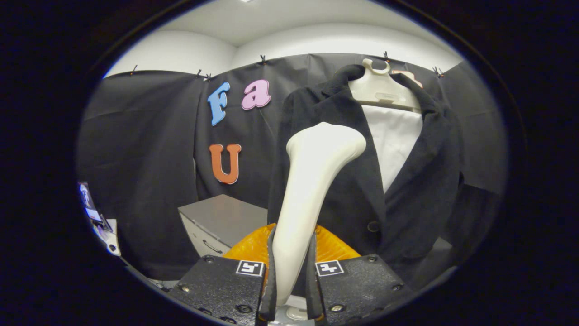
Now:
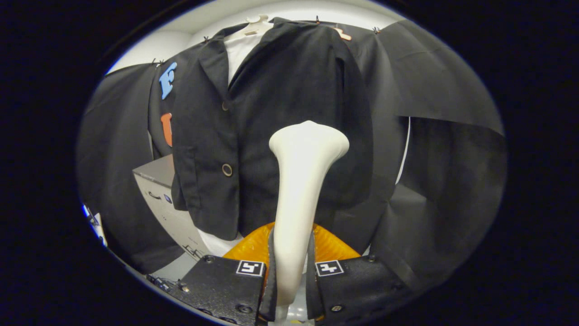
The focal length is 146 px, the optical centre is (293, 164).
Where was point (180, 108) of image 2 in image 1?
hidden
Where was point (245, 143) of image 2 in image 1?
[393, 248]
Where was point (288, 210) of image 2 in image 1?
moved
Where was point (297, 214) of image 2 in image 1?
moved
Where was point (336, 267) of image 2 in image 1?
on the gripper
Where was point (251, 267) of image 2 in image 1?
on the gripper
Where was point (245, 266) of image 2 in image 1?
on the gripper
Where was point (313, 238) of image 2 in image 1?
on the gripper
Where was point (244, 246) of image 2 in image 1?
on the gripper
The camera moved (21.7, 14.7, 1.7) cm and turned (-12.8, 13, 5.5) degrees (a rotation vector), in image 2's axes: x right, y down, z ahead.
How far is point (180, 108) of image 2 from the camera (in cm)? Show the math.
Same point in image 1: hidden, so can't triangulate
Depth ≈ 22.2 cm
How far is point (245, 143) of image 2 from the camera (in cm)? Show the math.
Same point in image 1: (393, 248)
Lens distortion: too large to triangulate
Depth ≈ 21.4 cm
